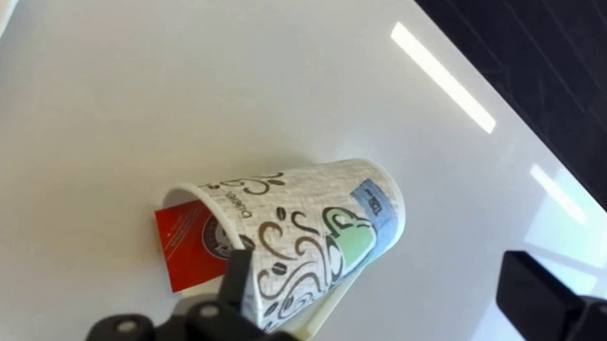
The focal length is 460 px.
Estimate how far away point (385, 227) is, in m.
0.247
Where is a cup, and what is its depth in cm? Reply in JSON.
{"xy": [311, 234], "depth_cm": 21.1}
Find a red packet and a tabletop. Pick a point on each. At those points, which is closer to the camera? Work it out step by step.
Red packet: pixel (190, 247), depth ≈ 25.0 cm
Tabletop: pixel (103, 106), depth ≈ 21.9 cm
Compare the depths: 21.9 < 25.0
Closer: tabletop
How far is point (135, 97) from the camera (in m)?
0.225
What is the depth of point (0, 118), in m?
0.199
